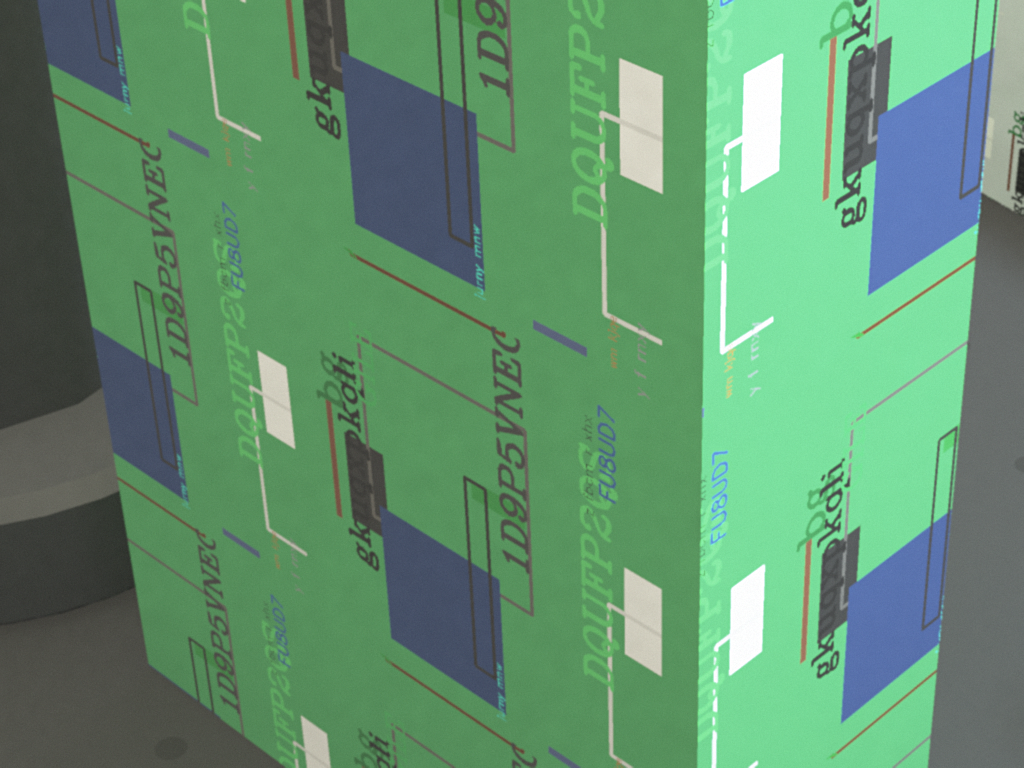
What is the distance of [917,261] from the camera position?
36.2cm

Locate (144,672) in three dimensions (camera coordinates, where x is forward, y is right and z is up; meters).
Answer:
(0.511, -0.080, -0.063)

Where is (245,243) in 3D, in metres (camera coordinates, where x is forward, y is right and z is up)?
(0.405, -0.046, 0.024)

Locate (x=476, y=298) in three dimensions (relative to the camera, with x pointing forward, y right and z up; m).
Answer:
(0.363, -0.005, 0.013)

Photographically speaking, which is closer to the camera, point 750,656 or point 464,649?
point 750,656

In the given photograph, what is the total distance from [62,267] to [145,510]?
66 millimetres

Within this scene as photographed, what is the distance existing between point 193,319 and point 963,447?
217mm

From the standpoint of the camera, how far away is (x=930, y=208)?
14.12 inches

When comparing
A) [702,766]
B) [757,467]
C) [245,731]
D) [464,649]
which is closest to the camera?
[757,467]

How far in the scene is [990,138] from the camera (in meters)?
0.649

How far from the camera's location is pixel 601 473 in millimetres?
359

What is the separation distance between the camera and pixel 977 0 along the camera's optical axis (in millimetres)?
345

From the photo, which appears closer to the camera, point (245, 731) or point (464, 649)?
point (464, 649)

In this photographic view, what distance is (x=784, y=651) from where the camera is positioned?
38.2 cm

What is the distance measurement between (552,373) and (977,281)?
294 mm

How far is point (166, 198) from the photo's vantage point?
1.371 feet

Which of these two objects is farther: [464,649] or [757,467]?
[464,649]

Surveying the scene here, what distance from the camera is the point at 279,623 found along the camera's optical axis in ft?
1.505

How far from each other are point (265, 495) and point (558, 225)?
0.121 m

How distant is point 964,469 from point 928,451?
0.174m

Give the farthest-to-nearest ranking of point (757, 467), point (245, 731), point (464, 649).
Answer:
point (245, 731) > point (464, 649) > point (757, 467)

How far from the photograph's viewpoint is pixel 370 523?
0.416 m

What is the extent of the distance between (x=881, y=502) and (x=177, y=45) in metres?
0.139
